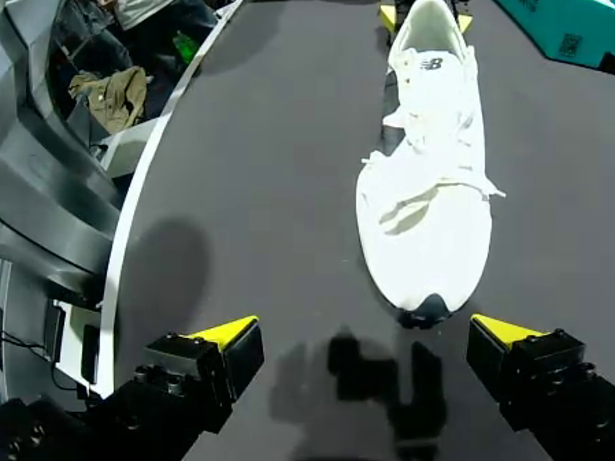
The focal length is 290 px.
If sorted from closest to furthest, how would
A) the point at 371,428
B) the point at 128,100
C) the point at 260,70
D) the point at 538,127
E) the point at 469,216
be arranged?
the point at 469,216, the point at 371,428, the point at 538,127, the point at 260,70, the point at 128,100

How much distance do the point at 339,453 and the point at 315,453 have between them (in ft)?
0.062

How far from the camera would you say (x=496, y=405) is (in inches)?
6.33

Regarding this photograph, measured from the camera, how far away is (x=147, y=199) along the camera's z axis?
1.147ft

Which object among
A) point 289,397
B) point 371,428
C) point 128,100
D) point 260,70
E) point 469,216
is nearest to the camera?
point 469,216

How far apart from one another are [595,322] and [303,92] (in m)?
0.422

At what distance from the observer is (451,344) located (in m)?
0.193

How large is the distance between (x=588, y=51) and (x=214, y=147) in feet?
1.988

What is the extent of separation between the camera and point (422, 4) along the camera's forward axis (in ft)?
0.640

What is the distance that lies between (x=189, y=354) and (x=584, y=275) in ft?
0.983

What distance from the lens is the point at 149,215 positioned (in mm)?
335

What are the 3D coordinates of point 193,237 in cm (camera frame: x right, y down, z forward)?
(-12.4, 0.8, 29.9)

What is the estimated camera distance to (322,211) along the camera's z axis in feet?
0.884

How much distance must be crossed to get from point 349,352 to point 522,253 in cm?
17.1

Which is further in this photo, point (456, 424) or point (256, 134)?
point (256, 134)

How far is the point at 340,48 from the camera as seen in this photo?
37.7 centimetres

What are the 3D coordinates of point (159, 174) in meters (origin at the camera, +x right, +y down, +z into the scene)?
(-0.208, -0.073, 0.361)

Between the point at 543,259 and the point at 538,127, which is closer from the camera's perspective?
the point at 543,259

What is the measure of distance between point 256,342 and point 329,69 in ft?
1.211

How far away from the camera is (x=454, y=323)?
19.9 cm

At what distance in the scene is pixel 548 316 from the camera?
173 millimetres

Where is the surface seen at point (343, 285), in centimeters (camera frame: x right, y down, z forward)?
(2.9, 4.5, 23.7)

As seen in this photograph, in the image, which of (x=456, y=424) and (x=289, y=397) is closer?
(x=456, y=424)
